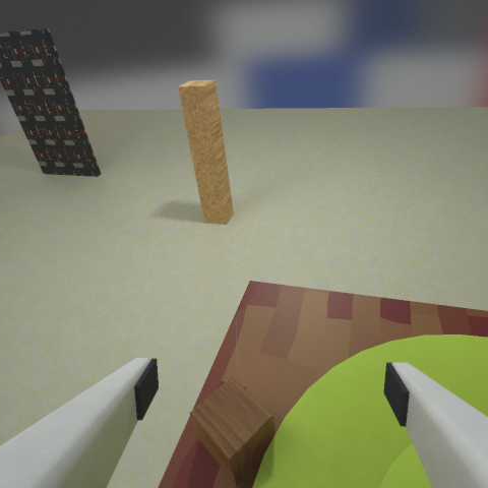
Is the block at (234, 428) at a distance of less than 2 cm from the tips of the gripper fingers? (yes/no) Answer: no
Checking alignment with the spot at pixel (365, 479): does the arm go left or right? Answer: right
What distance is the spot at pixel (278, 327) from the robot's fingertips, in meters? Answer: roughly 0.125 m
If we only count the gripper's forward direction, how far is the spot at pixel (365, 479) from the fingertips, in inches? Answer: roughly 0.6 in
